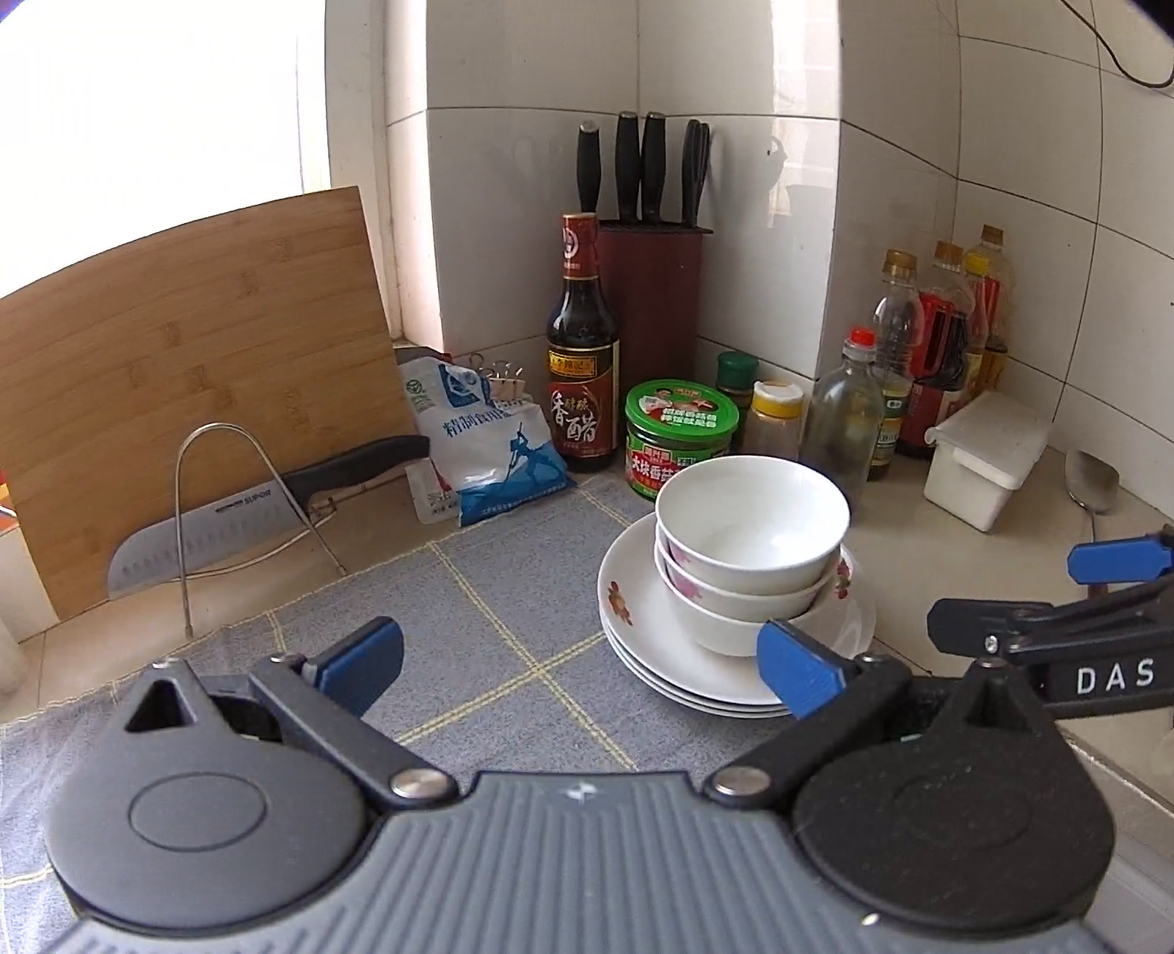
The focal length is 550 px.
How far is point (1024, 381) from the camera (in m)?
0.61
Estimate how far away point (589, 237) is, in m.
0.43
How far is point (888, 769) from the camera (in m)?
0.06
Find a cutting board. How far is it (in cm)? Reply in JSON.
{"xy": [183, 411], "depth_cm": 32.4}
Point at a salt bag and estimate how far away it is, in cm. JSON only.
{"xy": [491, 448], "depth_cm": 46.4}
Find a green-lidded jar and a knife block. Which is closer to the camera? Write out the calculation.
Green-lidded jar: at (679, 440), depth ≈ 44.5 cm
Knife block: at (649, 293), depth ≈ 49.4 cm
Depths: 44.5 < 49.4
Closer: green-lidded jar
